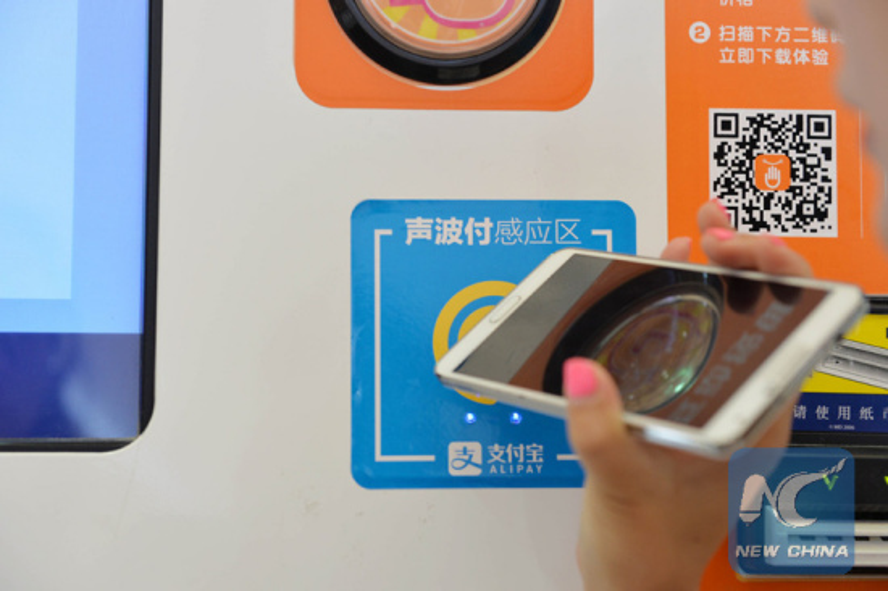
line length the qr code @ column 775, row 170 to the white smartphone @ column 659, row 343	11.2 centimeters
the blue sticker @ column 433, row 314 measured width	13.4 centimeters
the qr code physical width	6.8 centimeters
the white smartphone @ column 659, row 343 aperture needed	7.4 centimeters
